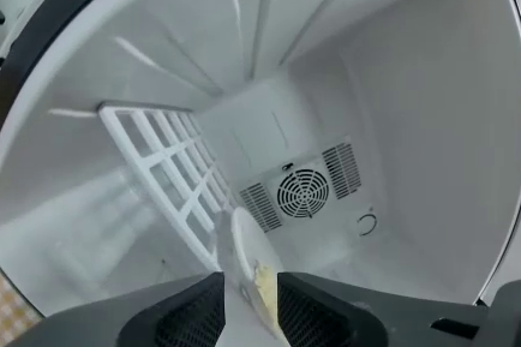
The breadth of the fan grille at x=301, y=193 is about 7.9 centimeters.
